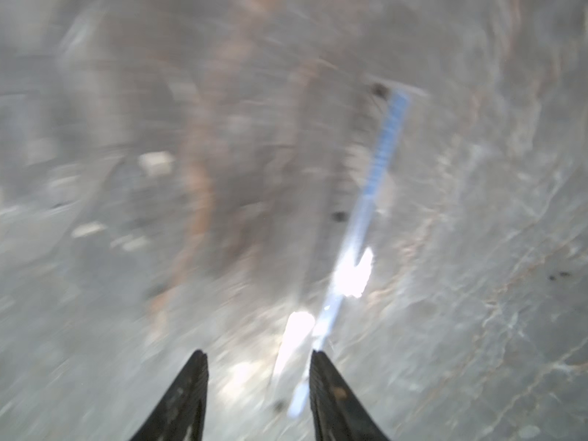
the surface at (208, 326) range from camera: 5.2 inches
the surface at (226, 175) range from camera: 4.7 inches
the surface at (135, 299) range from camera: 5.0 inches
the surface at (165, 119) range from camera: 4.4 inches
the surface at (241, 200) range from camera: 4.8 inches
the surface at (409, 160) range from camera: 4.8 inches
